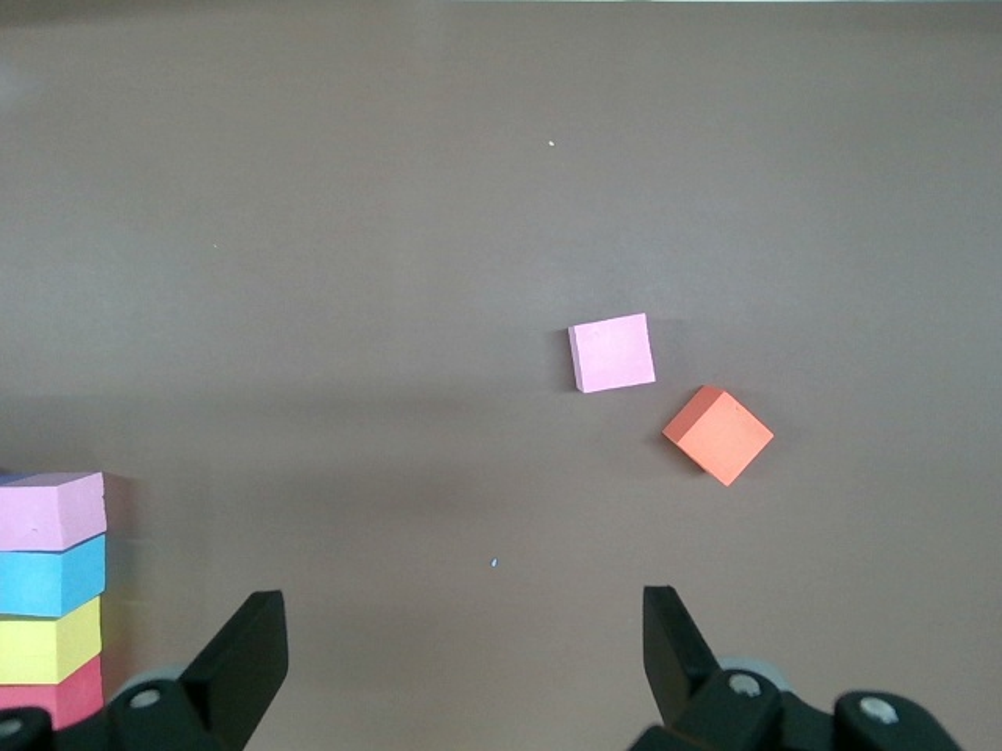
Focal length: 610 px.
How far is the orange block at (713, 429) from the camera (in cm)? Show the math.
True span ≈ 7.4 cm
Edges: (686, 405), (750, 461)
Span in pixels = sqrt((750 - 686)^2 + (461 - 405)^2) = 85 px
Depth = focal length * true span / span in pixels = 610 * 7.4 / 85 = 53.1 cm
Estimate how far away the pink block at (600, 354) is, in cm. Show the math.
True span ≈ 6.5 cm
Edges: (574, 359), (648, 347)
Span in pixels = sqrt((648 - 574)^2 + (359 - 347)^2) = 75 px
Depth = focal length * true span / span in pixels = 610 * 6.5 / 75 = 52.9 cm
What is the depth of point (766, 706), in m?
0.098
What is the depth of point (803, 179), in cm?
56.8
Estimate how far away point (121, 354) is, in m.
0.599
